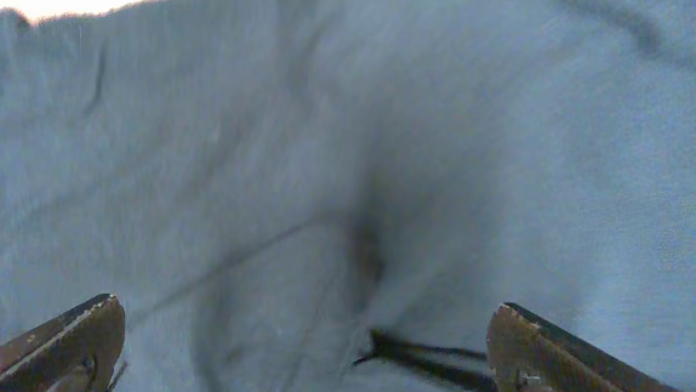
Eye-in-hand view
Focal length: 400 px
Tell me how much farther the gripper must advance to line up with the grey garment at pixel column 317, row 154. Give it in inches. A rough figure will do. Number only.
4

